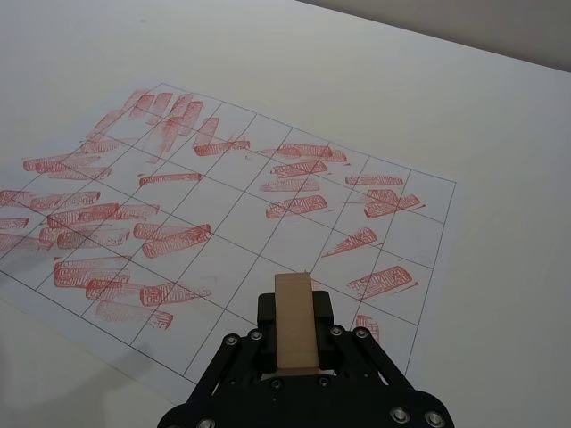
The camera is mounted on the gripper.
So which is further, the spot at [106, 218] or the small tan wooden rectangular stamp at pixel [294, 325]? The spot at [106, 218].
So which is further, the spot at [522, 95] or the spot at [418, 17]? The spot at [418, 17].
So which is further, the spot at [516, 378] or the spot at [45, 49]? The spot at [45, 49].
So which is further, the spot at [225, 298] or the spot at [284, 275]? The spot at [225, 298].
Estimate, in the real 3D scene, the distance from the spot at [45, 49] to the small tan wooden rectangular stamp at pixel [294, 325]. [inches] Around 14.6 in.
